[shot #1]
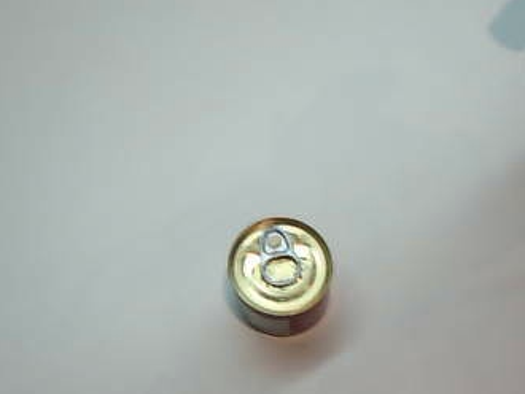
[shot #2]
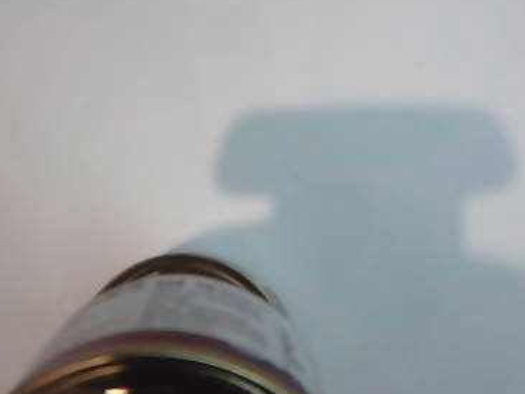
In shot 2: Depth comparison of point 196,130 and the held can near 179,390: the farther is point 196,130.
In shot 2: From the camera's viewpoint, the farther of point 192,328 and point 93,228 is point 93,228.
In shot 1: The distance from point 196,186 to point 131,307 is 84 mm.
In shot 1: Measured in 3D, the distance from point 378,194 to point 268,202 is 66 mm.
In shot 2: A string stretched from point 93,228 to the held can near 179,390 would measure 139 mm.
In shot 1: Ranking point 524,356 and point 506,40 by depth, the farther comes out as point 506,40.
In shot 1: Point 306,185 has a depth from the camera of 441 mm.
